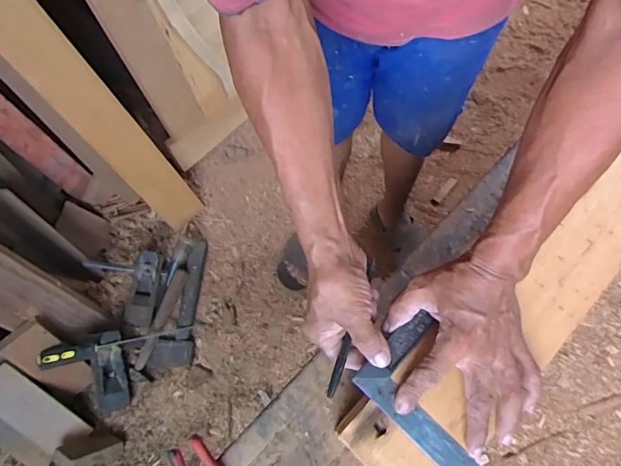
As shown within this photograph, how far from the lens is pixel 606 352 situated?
656 millimetres

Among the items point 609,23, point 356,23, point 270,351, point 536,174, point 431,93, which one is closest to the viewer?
point 609,23

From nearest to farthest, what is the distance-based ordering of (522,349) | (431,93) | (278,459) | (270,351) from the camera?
1. (522,349)
2. (278,459)
3. (431,93)
4. (270,351)

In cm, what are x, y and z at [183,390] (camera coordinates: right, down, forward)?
(-29.2, 36.4, 99.2)

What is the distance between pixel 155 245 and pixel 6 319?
398 millimetres

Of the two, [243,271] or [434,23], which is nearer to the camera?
[434,23]

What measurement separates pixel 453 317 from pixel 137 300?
872mm

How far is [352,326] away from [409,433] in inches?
4.53

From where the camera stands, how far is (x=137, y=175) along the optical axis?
105.0 cm

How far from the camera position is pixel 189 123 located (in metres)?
1.121

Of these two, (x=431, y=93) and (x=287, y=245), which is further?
(x=287, y=245)

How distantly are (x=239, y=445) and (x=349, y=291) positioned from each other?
216 millimetres

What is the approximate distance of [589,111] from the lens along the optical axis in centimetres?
32.9

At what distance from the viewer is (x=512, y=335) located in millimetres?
408

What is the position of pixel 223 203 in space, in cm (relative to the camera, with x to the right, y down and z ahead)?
(-24.6, -8.2, 121.8)

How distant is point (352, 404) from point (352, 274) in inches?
6.82

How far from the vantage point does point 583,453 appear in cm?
65.9

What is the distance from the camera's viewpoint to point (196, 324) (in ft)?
3.484

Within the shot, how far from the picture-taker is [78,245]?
1.151 metres

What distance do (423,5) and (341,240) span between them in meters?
0.282

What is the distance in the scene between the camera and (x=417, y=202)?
1.247 meters

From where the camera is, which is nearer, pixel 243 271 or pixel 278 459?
pixel 278 459

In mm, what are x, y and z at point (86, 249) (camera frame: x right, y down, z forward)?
(-610, 46, 1170)
